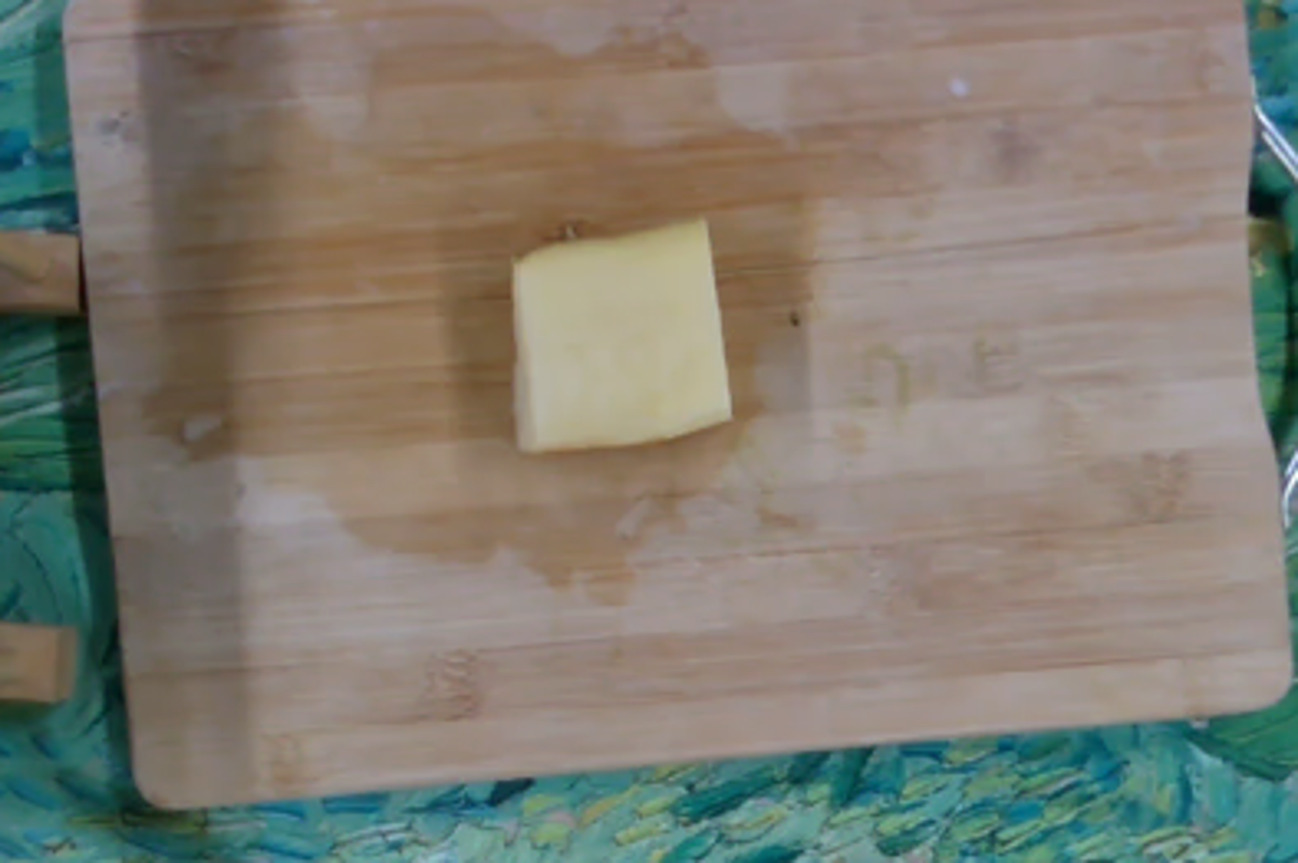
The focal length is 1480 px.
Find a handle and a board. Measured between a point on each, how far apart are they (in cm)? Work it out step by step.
Handle: pixel (1266, 126), depth: about 44.5 cm
Board: pixel (960, 551), depth: about 43.5 cm
Difference across the image: about 15.7 cm
Depth difference = 44.5 - 43.5 = 1.0 cm
Straight-line distance = sqrt(difference across the image^2 + depth difference^2) = sqrt(15.7^2 + 1.0^2) = 15.7 cm
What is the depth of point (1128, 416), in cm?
43.6
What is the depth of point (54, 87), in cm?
44.2
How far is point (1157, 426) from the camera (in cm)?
43.6
